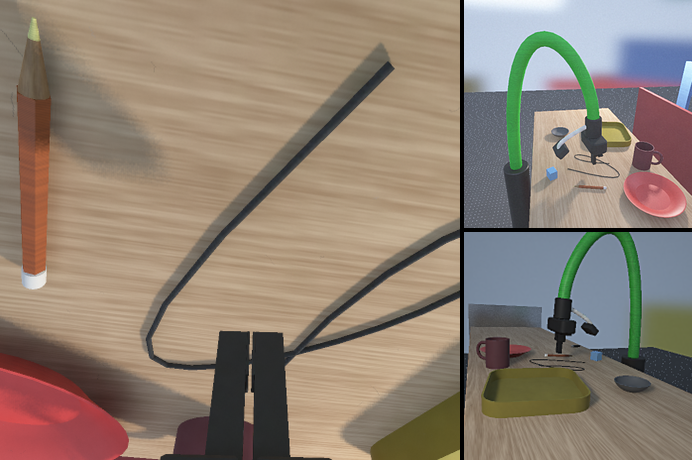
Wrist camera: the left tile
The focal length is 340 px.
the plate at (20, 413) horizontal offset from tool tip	left: 178 millimeters
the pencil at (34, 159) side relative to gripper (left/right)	left
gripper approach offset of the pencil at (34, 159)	24 millimeters
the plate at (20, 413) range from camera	258 millimeters
